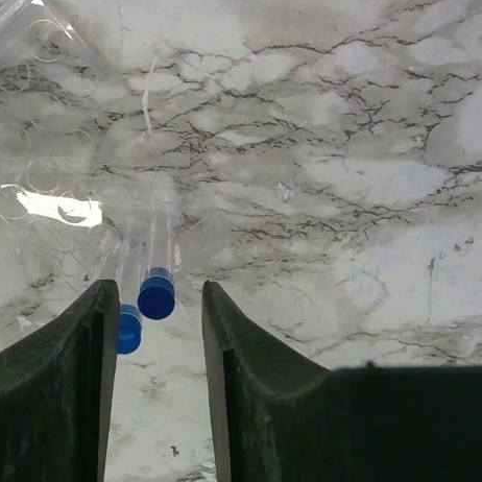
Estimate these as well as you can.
Question: Must the blue stopper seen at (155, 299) go left or right to be in the horizontal centre of the picture?
Answer: Right.

Question: When the blue stopper is moved over to the blue-stoppered tube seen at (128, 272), does it end up farther from the camera or closer to it?
Answer: Farther.

Question: in terms of distance from the camera, is the blue-stoppered tube farther or closer than the blue cap seen at (128, 326)?
Answer: Farther.

Question: width of the blue stopper more than 3 cm?
Answer: Nope.

